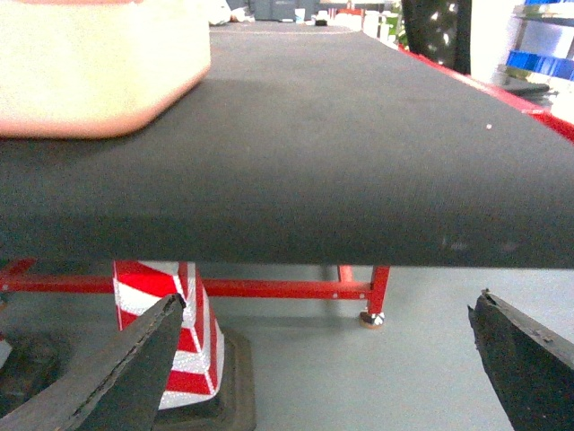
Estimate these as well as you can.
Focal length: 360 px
The gripper tips — how far from the box at 100,62? Measure in centimeters. -> 22.8 cm
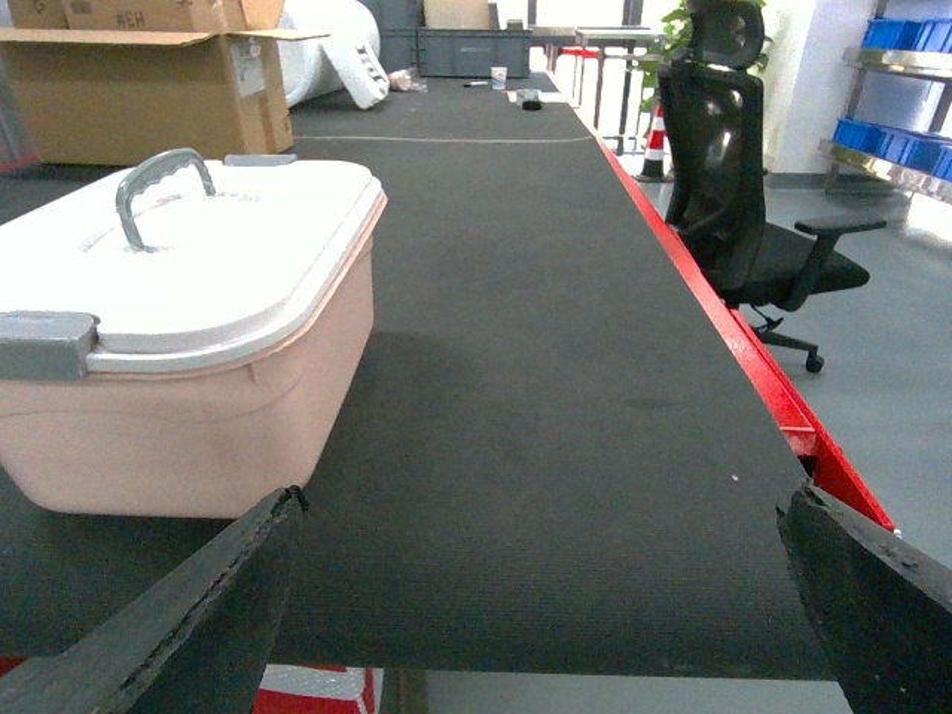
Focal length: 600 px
The gripper tips — how far from the box at 195,408? Measure in centimeters. -> 26.5 cm
